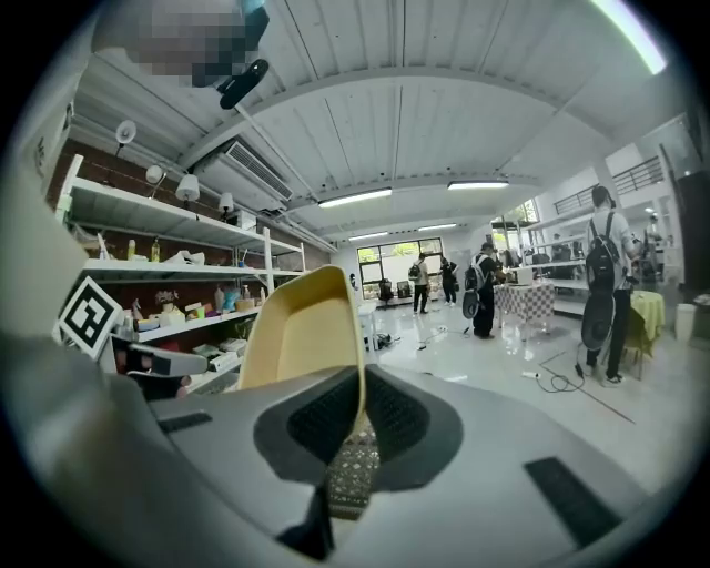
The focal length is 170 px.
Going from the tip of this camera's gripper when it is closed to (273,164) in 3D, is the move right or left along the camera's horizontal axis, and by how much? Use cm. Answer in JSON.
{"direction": "left", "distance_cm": 121.2}

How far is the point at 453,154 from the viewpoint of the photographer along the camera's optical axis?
2.015m

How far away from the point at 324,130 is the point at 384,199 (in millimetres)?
2178

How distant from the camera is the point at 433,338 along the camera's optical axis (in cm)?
269.6

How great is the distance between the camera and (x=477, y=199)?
344.6 centimetres

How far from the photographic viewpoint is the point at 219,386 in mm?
1049

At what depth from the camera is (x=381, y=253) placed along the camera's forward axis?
5603 mm

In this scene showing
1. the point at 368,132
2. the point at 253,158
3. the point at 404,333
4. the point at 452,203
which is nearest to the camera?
the point at 253,158

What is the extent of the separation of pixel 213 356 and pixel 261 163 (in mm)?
2085

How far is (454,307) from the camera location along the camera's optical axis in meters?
4.557

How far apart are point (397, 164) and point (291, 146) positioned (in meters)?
1.593

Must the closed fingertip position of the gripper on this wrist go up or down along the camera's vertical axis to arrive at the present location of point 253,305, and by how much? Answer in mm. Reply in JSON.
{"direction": "down", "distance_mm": 192}

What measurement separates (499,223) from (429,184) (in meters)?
4.531

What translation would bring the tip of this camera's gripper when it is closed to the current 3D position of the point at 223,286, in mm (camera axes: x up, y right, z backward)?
(-8, -1759, -1685)

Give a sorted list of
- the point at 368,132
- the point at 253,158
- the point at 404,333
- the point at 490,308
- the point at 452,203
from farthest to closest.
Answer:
the point at 452,203
the point at 404,333
the point at 490,308
the point at 368,132
the point at 253,158

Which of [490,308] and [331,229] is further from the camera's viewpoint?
[331,229]

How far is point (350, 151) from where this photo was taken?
193.0 cm

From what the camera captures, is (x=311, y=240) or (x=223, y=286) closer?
(x=223, y=286)

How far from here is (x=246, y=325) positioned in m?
1.514

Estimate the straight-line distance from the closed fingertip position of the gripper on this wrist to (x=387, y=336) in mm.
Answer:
2950

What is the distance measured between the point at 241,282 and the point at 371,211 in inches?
130.44

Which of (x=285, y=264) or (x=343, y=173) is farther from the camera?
(x=285, y=264)

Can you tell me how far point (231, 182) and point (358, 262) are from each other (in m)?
4.407

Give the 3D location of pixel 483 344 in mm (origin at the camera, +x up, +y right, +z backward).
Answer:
(-925, 1806, -2069)

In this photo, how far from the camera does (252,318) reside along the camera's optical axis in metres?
1.606

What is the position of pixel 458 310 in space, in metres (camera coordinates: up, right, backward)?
(-0.776, 2.698, -4.210)

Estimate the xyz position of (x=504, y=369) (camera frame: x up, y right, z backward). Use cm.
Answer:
(-97.4, 158.2, -138.2)
